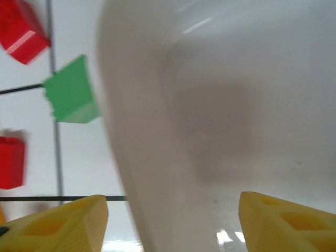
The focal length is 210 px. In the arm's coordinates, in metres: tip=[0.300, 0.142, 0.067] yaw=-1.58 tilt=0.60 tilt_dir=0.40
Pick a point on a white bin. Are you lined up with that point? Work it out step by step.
White bin: pixel (210, 105)
Going straight down, the gripper lands at: (192, 182)
Error right in the image ≈ 0.015 m
Error up in the image ≈ 0.054 m
Image right, in the arm's axes = (cos(yaw), sin(yaw)) = (cos(-1.58), sin(-1.58)) = (-0.009, -1.000)
Image up, in the arm's axes = (-sin(yaw), cos(yaw)) = (1.000, -0.009)
Move = error right × image right + error up × image up = 0.015 × (-0.009, -1.000) + 0.054 × (1.000, -0.009) = (0.054, -0.015) m
Target = tip + move = (0.300, 0.142) + (0.054, -0.015) = (0.354, 0.127) m
Distance to move = √(0.054² + (-0.015)²) = 0.056 m
Lined up (within 0.02 m)? 0.056 ≥ 0.02, so no
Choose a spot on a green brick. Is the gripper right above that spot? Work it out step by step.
Green brick: pixel (71, 97)
Going straight down, the gripper lands at: (192, 182)
Error right in the image ≈ -0.074 m
Error up in the image ≈ 0.059 m
Image right, in the arm's axes = (cos(yaw), sin(yaw)) = (cos(-1.58), sin(-1.58)) = (-0.009, -1.000)
Image up, in the arm's axes = (-sin(yaw), cos(yaw)) = (1.000, -0.009)
Move = error right × image right + error up × image up = -0.074 × (-0.009, -1.000) + 0.059 × (1.000, -0.009) = (0.060, 0.073) m
Target = tip + move = (0.300, 0.142) + (0.060, 0.073) = (0.360, 0.215) m
Distance to move = √(0.060² + 0.073²) = 0.094 m
Lined up (within 0.02 m)? 0.094 ≥ 0.02, so no
